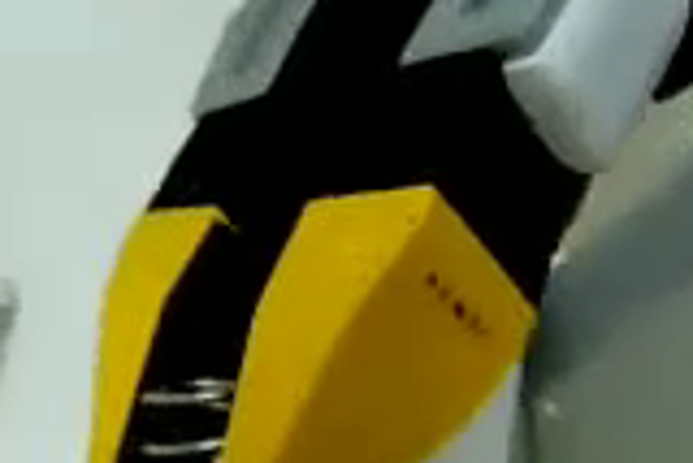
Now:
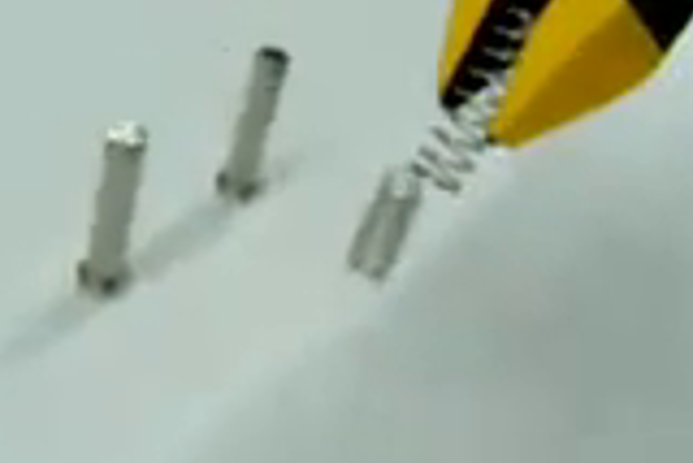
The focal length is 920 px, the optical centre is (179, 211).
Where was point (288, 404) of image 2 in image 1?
out of view
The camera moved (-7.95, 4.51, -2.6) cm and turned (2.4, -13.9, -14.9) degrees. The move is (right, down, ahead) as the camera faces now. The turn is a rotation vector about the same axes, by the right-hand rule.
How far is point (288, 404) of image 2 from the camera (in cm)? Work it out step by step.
Match in image 1: out of view, so can't triangulate
Depth by eye ~ 26.7 cm
